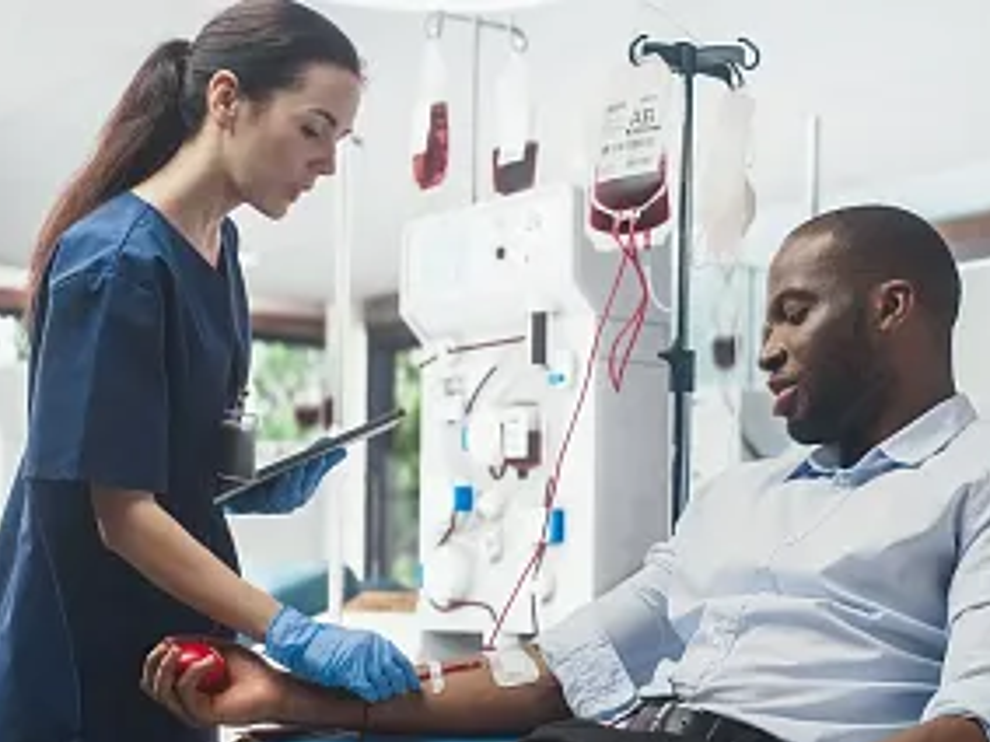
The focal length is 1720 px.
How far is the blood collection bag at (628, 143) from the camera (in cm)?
265.2
